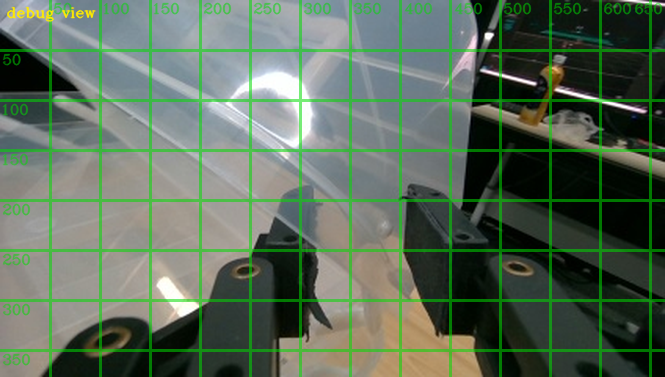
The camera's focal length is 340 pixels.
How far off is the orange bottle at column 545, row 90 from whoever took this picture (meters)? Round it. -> ~1.1 metres
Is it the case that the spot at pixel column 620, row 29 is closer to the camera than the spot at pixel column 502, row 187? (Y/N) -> Y
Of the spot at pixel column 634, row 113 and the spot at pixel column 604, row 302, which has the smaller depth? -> the spot at pixel column 634, row 113
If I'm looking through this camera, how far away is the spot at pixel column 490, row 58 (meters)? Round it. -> ~1.5 metres
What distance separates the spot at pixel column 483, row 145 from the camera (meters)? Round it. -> ~1.8 metres
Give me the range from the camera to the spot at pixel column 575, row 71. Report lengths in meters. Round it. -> ~1.3 metres
